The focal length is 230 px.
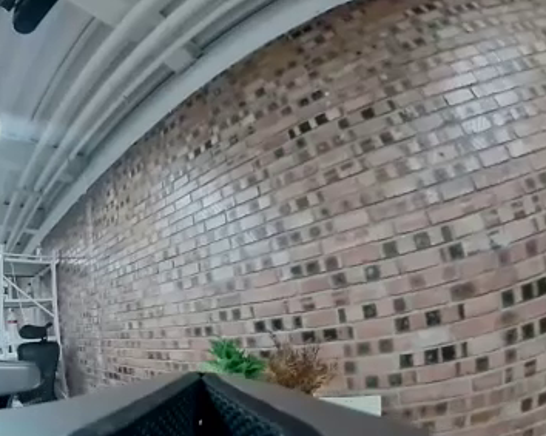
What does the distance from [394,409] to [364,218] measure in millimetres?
646

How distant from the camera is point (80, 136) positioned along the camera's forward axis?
140.5 centimetres

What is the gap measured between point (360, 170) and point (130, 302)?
138.7 cm

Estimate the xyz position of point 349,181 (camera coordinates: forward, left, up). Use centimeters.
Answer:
(86.6, -27.2, 13.3)

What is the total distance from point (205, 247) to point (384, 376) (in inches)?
34.50

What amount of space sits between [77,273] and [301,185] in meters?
1.974

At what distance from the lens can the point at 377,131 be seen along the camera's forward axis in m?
0.863

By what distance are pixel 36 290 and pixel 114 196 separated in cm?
221.8

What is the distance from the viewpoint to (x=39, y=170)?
161.2 cm

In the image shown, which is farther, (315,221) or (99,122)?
(99,122)

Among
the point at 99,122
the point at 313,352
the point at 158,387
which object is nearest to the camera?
the point at 158,387

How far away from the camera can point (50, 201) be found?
2181mm

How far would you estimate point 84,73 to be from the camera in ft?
3.312

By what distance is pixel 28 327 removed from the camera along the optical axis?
109.7 centimetres

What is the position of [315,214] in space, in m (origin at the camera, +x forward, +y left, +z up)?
(0.885, -0.154, 0.012)

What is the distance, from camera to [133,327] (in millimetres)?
1131

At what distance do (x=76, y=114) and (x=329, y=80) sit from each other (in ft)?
6.766

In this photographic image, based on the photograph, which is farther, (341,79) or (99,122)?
(99,122)

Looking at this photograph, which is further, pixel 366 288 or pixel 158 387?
pixel 366 288

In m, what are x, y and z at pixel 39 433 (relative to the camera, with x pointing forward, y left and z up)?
(0.025, 0.060, -0.058)

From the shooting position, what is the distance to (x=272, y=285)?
0.885 metres

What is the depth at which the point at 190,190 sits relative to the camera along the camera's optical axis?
115.5 centimetres

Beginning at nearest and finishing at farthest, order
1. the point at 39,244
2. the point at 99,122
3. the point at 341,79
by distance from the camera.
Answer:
the point at 341,79 < the point at 99,122 < the point at 39,244
